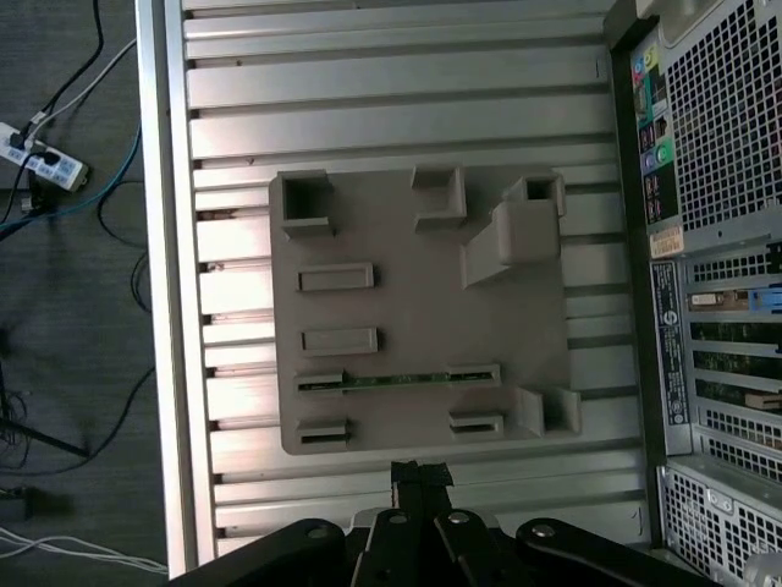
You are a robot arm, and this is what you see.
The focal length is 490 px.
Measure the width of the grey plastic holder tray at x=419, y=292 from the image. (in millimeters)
About 216 mm.
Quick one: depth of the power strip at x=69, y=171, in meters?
About 1.180 m.
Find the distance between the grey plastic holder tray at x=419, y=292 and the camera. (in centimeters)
About 36.1 cm.
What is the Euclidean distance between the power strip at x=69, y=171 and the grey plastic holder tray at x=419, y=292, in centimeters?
About 119.4 cm.
